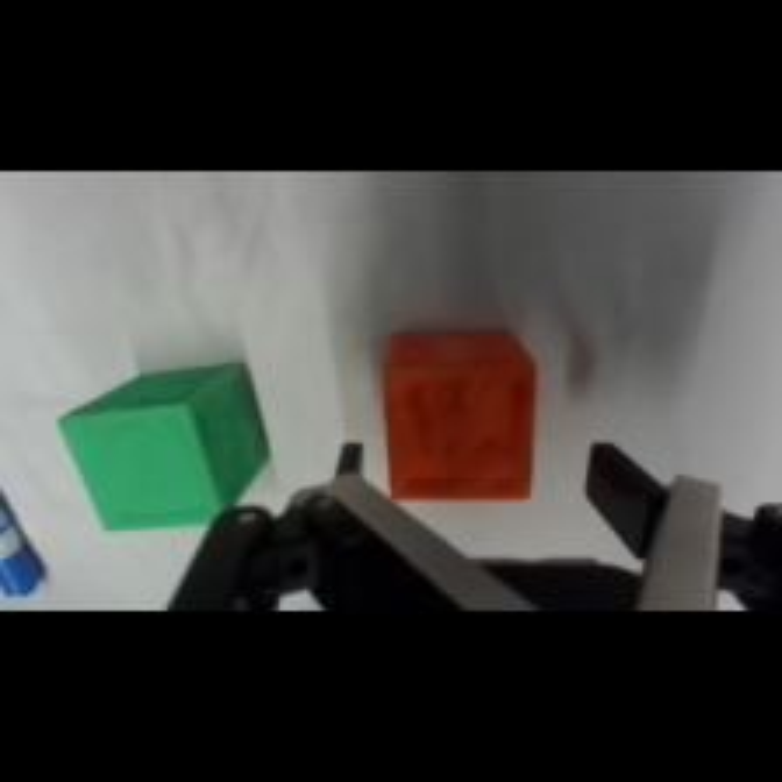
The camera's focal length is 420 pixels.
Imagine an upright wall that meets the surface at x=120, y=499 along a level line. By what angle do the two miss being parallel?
89 deg
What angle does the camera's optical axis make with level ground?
70 deg
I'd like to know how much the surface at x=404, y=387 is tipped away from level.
1 deg
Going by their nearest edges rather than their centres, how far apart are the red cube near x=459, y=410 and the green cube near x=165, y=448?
6.8 centimeters
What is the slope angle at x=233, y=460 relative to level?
88 deg
